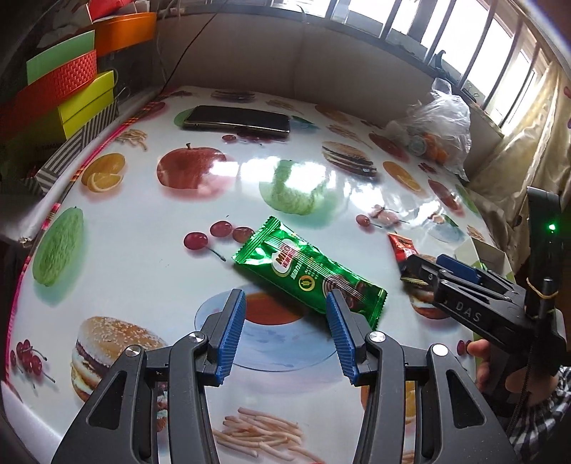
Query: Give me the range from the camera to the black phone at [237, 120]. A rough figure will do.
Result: The camera sees the black phone at [237, 120] at a depth of 29 cm.
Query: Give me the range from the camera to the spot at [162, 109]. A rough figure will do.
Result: The camera sees the spot at [162, 109] at a depth of 30 cm.
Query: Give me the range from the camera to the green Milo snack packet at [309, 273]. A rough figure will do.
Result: The camera sees the green Milo snack packet at [309, 273] at a depth of 17 cm.
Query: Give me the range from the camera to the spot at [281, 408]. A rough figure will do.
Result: The camera sees the spot at [281, 408] at a depth of 12 cm.
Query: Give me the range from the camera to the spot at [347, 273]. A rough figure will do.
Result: The camera sees the spot at [347, 273] at a depth of 17 cm.
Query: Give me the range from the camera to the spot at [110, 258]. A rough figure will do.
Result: The camera sees the spot at [110, 258] at a depth of 14 cm.
